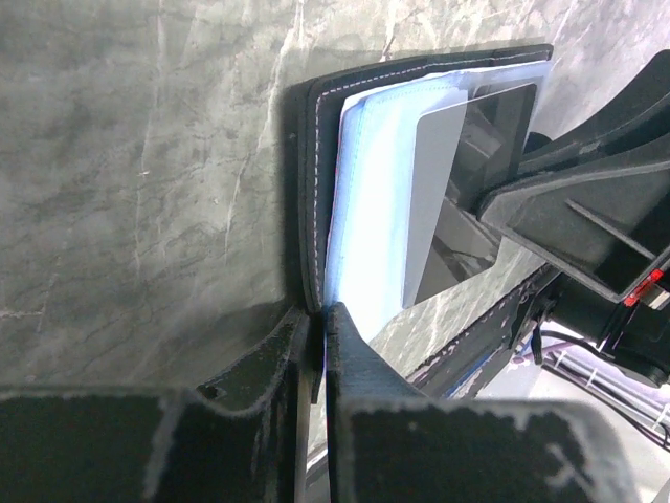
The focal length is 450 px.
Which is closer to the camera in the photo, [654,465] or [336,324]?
[336,324]

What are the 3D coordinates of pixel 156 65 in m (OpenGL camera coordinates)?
(-0.032, 0.034, -0.082)

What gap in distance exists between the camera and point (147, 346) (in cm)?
10.9

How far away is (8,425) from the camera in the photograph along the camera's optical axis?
3.3 centimetres

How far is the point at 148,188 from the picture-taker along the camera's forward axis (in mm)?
92

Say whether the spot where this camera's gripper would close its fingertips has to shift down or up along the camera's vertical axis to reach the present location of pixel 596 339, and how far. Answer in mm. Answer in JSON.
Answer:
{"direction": "down", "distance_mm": 67}

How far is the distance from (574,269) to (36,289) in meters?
0.192

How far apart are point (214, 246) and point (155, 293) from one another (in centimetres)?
1.8

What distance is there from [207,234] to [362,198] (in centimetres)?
5.0

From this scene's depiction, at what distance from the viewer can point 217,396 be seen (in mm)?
74

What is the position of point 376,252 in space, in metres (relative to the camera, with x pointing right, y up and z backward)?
(0.014, 0.000, -0.155)

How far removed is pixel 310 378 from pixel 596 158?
152mm

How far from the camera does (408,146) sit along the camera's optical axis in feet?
0.470

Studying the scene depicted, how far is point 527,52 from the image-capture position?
0.179m

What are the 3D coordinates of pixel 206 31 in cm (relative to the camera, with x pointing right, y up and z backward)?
(-2.4, 4.2, -8.6)

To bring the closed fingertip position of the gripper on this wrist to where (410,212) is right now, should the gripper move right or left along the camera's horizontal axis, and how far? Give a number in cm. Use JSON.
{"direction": "right", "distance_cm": 3.1}

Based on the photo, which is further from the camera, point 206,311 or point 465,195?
point 465,195

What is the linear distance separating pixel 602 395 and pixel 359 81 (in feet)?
2.683

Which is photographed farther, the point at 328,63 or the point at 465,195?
the point at 465,195

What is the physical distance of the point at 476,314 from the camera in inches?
12.63

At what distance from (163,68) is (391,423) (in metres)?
0.077

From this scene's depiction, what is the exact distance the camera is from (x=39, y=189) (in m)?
0.077

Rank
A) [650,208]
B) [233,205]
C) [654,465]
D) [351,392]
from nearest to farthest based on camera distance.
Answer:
[351,392], [233,205], [650,208], [654,465]

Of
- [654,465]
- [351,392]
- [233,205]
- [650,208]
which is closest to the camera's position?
[351,392]

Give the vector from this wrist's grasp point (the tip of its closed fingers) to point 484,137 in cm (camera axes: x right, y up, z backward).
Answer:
(6.3, 6.3, -2.8)

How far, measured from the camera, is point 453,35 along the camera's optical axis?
14.8cm

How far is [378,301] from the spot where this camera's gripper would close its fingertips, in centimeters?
3.1
